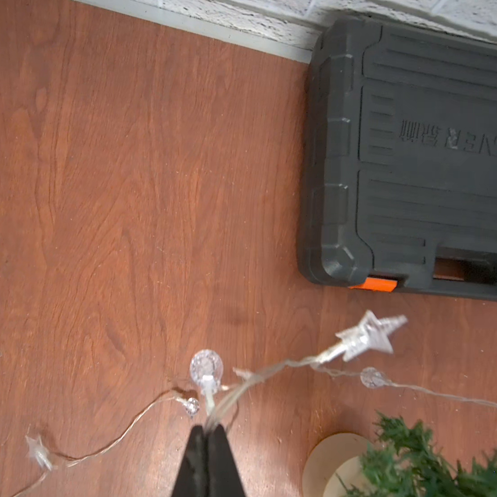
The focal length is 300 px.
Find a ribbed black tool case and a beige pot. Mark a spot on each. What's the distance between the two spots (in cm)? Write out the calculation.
Ribbed black tool case: at (459, 162), depth ≈ 32.8 cm
Beige pot: at (334, 458), depth ≈ 32.8 cm
Gap in the image plane ≈ 33.0 cm
Depth gap = 32.8 - 32.8 = 0.0 cm
Total distance = sqrt(gap in the image plane^2 + depth gap^2) = sqrt(33.0^2 + 0.0^2) = 33.0 cm
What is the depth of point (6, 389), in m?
0.33
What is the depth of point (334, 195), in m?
0.31
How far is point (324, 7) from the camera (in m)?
0.36
